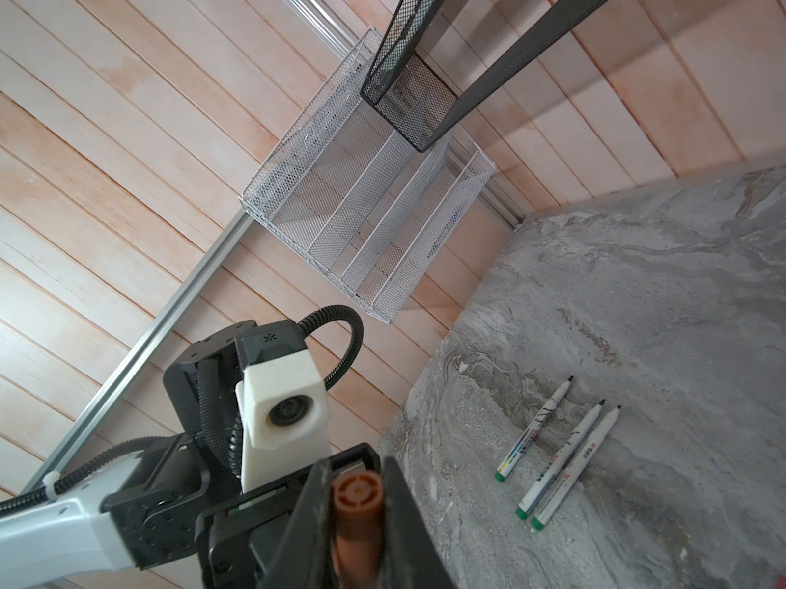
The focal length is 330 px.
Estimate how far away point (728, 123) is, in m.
0.377
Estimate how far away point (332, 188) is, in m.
0.588
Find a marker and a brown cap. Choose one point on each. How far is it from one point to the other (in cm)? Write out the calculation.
Marker: pixel (551, 403), depth ≈ 37.3 cm
Brown cap: pixel (354, 489), depth ≈ 7.4 cm
Difference across the image ≈ 23.5 cm
Depth difference = 37.3 − 7.4 = 29.9 cm
Straight-line distance = √(difference across the image² + depth difference²) = √(23.5² + 29.9²) = 38.0 cm
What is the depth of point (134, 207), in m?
0.581
